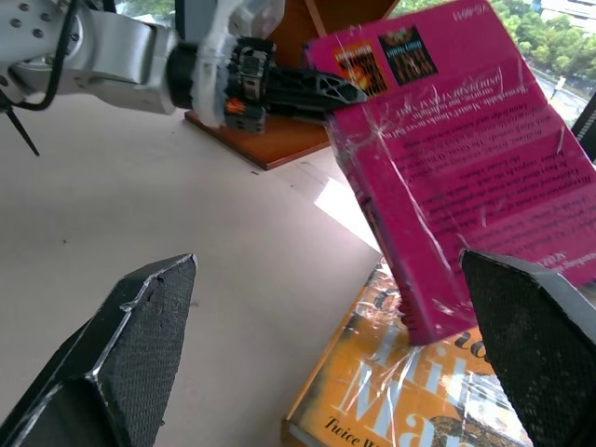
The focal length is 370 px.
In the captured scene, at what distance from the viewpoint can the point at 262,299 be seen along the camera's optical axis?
286 millimetres

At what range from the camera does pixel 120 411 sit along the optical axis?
6.1 centimetres

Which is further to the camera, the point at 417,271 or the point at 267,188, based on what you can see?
the point at 267,188

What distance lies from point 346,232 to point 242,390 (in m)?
0.193

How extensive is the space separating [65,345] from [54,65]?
0.232 m

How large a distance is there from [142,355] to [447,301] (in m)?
0.186

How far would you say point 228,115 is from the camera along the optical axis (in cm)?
25.3

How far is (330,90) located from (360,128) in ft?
0.102

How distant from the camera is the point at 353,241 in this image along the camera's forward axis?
1.181 ft

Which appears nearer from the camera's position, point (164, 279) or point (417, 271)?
point (164, 279)

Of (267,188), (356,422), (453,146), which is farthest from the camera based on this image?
(267,188)

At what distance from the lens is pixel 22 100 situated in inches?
9.89

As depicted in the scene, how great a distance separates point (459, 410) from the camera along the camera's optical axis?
192 millimetres

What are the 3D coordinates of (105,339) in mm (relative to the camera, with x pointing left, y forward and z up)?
(31, 61, -19)

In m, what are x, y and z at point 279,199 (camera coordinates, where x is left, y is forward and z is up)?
(0.015, 0.400, 0.026)

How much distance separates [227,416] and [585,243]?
0.762ft

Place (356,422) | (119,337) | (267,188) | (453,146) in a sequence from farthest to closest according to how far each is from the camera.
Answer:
(267,188)
(453,146)
(356,422)
(119,337)

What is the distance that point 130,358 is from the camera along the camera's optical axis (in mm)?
65

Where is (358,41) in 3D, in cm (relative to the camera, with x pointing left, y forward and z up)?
(-4.5, 25.2, 12.6)

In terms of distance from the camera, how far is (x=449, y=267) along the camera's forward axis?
21.5cm

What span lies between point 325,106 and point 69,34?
16.6cm

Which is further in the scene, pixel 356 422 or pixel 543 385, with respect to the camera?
pixel 356 422

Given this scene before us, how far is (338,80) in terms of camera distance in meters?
0.238
